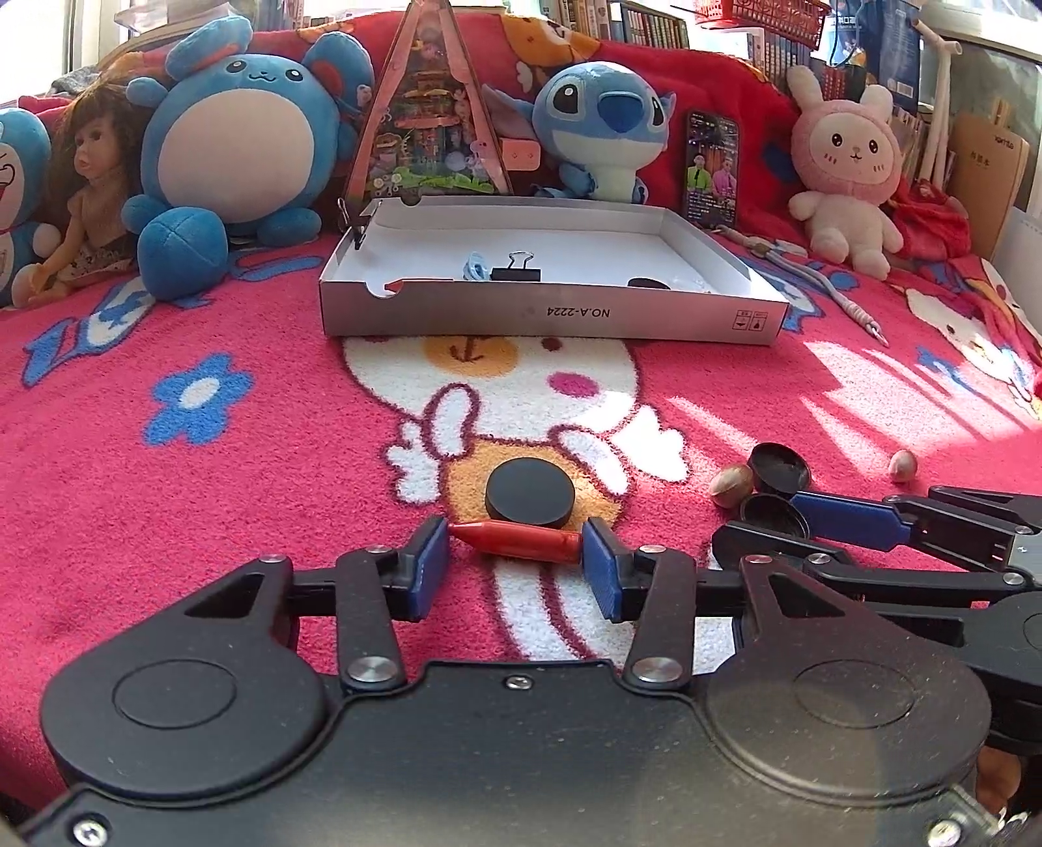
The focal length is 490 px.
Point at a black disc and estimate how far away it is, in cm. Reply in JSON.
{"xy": [529, 492], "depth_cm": 17.5}
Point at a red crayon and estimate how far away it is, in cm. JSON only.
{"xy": [518, 539], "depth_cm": 15.5}
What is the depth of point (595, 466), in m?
0.199
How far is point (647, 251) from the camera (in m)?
0.426
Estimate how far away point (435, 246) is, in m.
0.395
